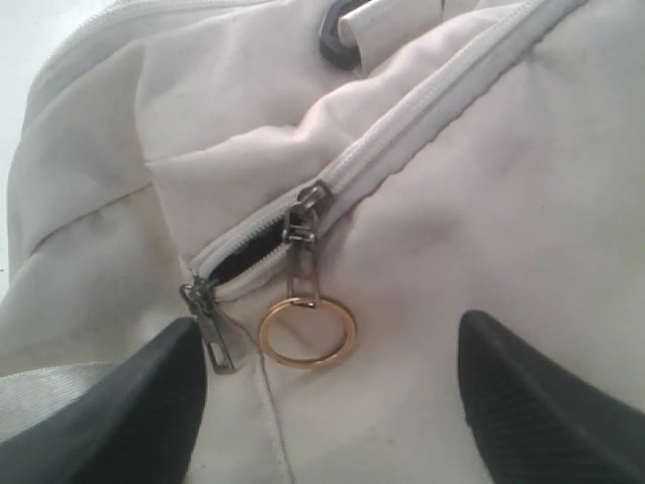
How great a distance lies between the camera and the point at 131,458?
0.065 meters

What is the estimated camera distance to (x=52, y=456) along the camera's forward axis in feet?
0.210

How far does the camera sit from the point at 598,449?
0.209 feet

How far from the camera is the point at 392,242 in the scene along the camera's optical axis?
0.150m

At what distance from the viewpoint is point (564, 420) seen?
0.071m

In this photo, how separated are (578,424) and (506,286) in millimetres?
79

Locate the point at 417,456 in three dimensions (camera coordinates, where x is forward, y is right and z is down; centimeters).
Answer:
(14.2, 2.7, 6.7)

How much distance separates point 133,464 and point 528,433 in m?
0.053

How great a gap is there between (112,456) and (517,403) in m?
0.059

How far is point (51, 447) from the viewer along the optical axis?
0.216ft

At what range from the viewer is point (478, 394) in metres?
0.081

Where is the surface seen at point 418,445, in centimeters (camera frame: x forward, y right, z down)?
(14.2, 2.7, 6.4)

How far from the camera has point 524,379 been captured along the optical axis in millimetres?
83
